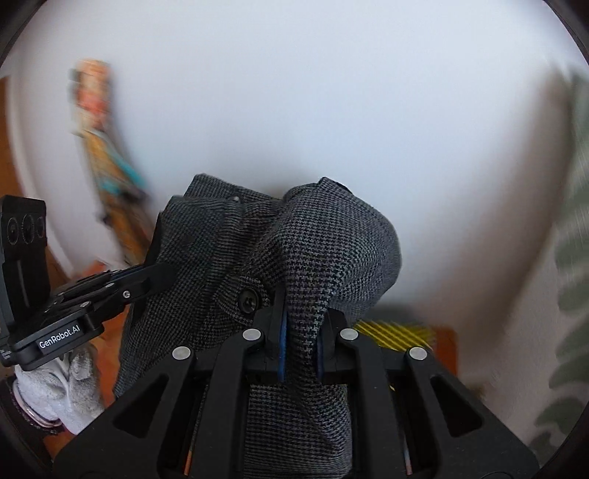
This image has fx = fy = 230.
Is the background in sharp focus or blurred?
Blurred
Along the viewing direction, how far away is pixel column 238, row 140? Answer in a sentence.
Along the camera's viewing axis, pixel column 238, row 140 is 21.8 centimeters out.
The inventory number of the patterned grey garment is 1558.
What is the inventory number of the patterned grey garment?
1558
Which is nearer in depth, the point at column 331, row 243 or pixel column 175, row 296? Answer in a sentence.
The point at column 331, row 243 and pixel column 175, row 296 differ in depth, and the closer of them is the point at column 331, row 243.
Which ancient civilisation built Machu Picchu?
The Inca civilisation
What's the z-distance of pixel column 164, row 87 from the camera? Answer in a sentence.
Looking through the camera, pixel column 164, row 87 is about 19.6 centimeters away.
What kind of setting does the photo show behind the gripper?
It shows an indoor space with a plain, pale wall.
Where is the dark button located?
On the grey woven fabric
